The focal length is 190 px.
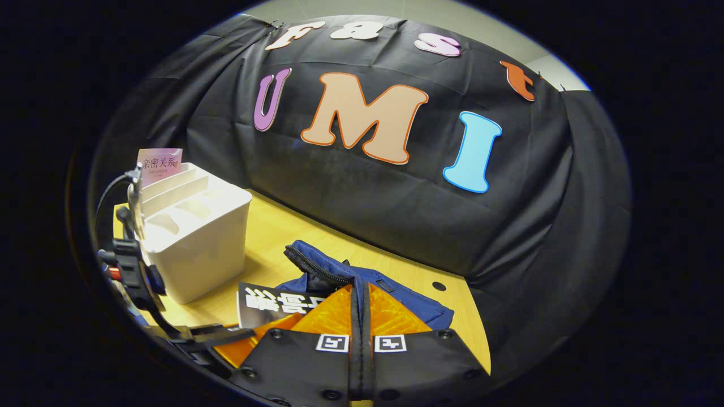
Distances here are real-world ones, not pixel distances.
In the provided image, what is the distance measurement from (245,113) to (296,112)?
0.334 metres

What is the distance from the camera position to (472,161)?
0.504 m

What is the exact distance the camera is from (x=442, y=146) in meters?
0.521

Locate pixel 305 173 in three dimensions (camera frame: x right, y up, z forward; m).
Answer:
(-0.233, 0.167, 0.702)

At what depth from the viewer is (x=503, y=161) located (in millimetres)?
458

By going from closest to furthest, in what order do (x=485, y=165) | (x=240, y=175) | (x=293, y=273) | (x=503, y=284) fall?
1. (x=293, y=273)
2. (x=485, y=165)
3. (x=503, y=284)
4. (x=240, y=175)

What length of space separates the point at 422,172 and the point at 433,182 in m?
0.055

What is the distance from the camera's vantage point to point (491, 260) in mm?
590

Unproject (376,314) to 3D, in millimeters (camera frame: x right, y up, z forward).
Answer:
(9, -71, 90)

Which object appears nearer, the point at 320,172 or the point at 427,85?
the point at 427,85

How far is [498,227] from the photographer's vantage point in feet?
1.783

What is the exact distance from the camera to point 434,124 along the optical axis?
0.498 m

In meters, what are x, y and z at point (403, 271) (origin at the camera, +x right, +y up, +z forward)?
(0.151, -0.255, 0.604)

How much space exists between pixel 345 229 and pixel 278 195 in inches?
14.59

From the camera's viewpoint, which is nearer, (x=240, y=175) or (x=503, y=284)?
(x=503, y=284)

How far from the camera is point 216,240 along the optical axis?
239 millimetres

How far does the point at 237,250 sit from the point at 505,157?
2.748ft

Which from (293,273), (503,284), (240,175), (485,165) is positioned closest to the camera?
(293,273)

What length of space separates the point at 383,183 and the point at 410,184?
3.90 inches

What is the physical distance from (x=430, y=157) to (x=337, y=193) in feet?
1.230

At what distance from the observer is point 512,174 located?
45.9cm

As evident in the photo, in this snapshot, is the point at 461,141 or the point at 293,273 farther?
the point at 461,141

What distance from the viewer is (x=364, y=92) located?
0.507 meters
